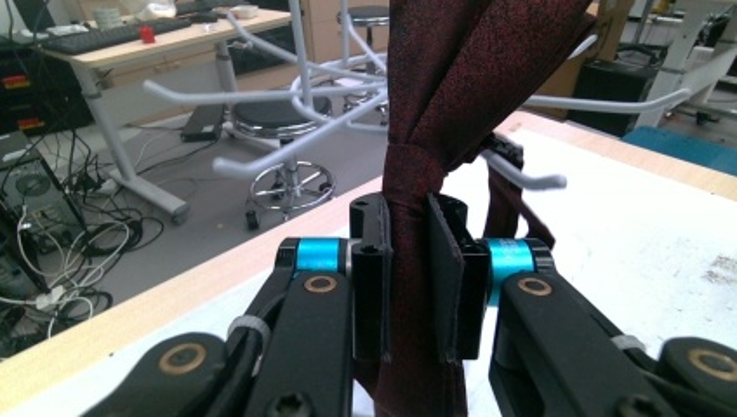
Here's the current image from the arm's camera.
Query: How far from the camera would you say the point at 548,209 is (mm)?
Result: 429 millimeters
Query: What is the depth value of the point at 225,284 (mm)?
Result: 369 millimeters
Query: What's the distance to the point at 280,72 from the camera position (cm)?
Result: 265.8 centimeters
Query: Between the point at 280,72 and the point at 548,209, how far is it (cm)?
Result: 256.5 centimeters
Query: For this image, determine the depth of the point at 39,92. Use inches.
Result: 76.1 inches
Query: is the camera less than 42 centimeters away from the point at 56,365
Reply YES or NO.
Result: YES
